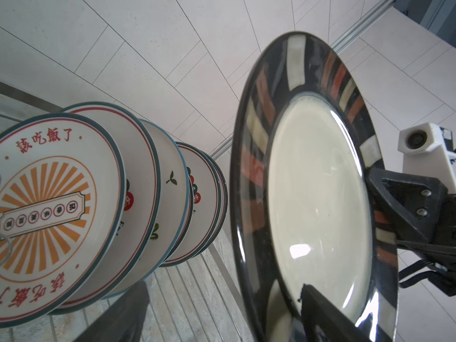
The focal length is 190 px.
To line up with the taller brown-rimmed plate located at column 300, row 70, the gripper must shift right.
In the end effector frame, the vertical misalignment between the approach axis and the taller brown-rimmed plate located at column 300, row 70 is 0.093 meters up.
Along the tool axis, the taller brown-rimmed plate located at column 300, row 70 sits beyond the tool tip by 0.084 meters.
